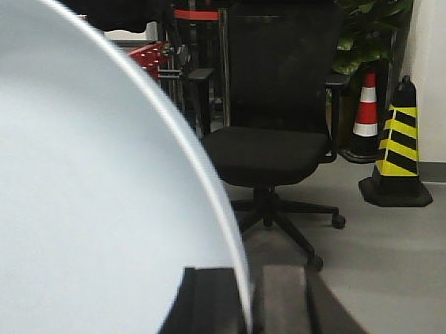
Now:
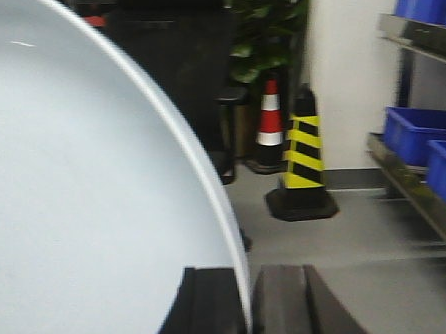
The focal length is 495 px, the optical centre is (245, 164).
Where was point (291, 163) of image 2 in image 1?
[387, 151]
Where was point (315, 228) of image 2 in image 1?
[407, 215]
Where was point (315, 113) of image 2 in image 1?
[414, 104]
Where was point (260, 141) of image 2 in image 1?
[356, 132]
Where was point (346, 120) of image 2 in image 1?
[445, 113]
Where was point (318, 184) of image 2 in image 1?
[413, 174]
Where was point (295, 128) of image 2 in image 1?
[394, 118]
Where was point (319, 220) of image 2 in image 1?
[412, 208]
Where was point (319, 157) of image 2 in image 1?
[415, 148]
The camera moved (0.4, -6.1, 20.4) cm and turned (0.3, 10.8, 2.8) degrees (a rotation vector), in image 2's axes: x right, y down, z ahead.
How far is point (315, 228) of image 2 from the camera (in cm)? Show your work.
Match in image 1: (407, 215)
Lens distortion: small
With the camera's turn undone = (407, 215) rotated by (-0.3, -10.8, -2.8) degrees = (311, 210)
Shift in y = 210 - 228 = -18 px
Pixels from centre = 210 - 164 = 46 px
Depth = (focal length × move down - pixels from centre × move ahead) / shift = (495 × (-6.1) - 46 × 20.4) / (-18) = (-3019.5 - 938.4) / (-18) = -3957.9 / (-18) = 219.9 cm
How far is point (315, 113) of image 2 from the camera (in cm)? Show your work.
Match in image 1: (414, 104)
Lens distortion: small
With the camera's turn undone = (414, 104) rotated by (-0.3, -10.8, -2.8) degrees = (312, 104)
Shift in y = 104 - 113 = -9 px, too small to triangulate
Depth ≈ 226.7 cm
